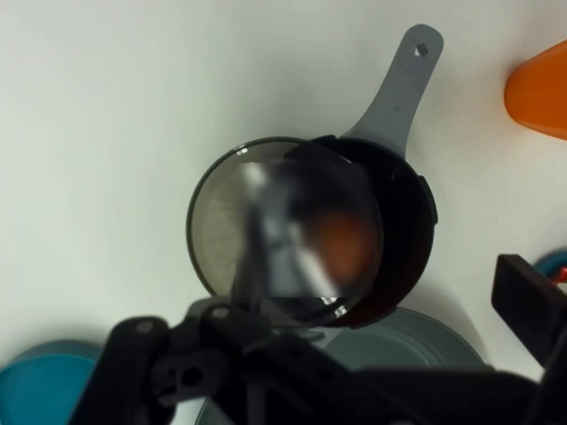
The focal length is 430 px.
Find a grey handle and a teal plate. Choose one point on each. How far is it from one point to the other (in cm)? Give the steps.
Grey handle: at (383, 126), depth ≈ 25.1 cm
Teal plate: at (407, 341), depth ≈ 33.7 cm
Offset across the image ≈ 15.4 cm
Depth offset = 33.7 − 25.1 = 8.6 cm
Total distance = √(offset across the image² + depth offset²) = √(15.4² + 8.6²) = 17.6 cm
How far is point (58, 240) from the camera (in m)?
0.306
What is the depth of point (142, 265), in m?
0.318
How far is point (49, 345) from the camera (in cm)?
31.5
